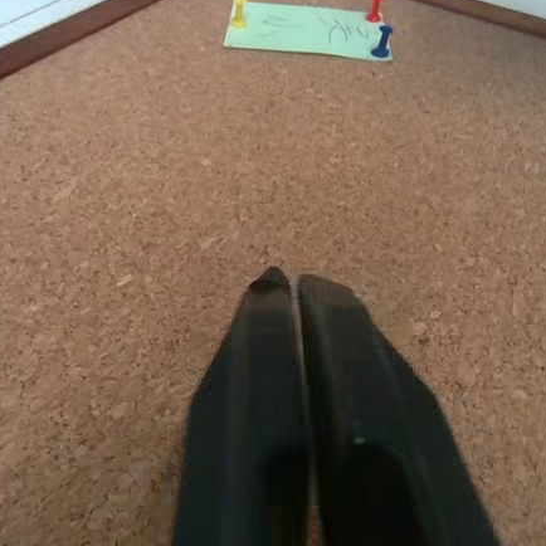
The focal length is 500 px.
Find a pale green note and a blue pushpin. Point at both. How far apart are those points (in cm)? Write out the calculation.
Pale green note: pixel (295, 29), depth ~ 23.3 cm
Blue pushpin: pixel (381, 52), depth ~ 22.0 cm
Difference in the image plane ~ 4.0 cm
Depth difference = 23.3 - 22.0 = 1.3 cm
Total distance = sqrt(difference in the image plane**2 + depth difference**2) = sqrt(4.0**2 + 1.3**2) = 4.2 cm
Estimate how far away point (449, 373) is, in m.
0.119
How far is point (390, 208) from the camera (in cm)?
15.6
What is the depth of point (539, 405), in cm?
11.5
